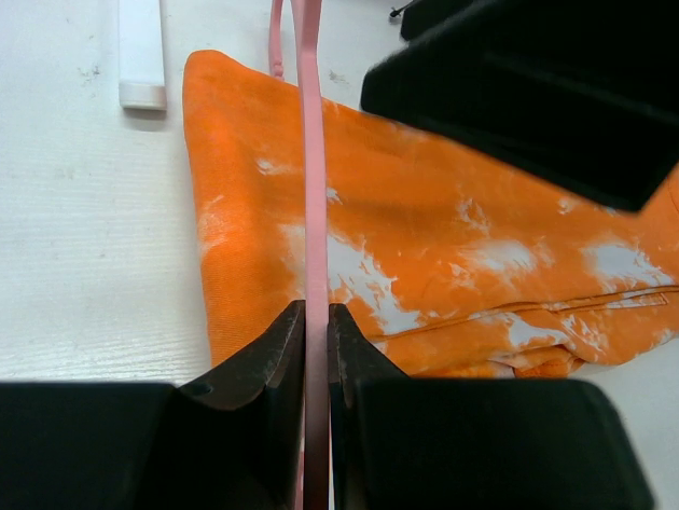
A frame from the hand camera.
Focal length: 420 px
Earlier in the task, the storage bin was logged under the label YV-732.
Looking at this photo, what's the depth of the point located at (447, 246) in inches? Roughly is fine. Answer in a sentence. The point located at (447, 246) sits 12 inches from the camera.
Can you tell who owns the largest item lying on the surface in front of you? No, I can't tell who owns it from the photo.
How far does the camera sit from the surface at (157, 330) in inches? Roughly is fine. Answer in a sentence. The distance between the lens and the surface at (157, 330) is 9 inches.
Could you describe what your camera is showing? A folded orange and white tie-dye-patterned cloth lies on a whitish surface, with a long pink strip passing in front of it, a white object at the upper left and black gripper parts in view.
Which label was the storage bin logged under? YV-732
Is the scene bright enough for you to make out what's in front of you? Yes, the scene is brightly lit and easy to make out.
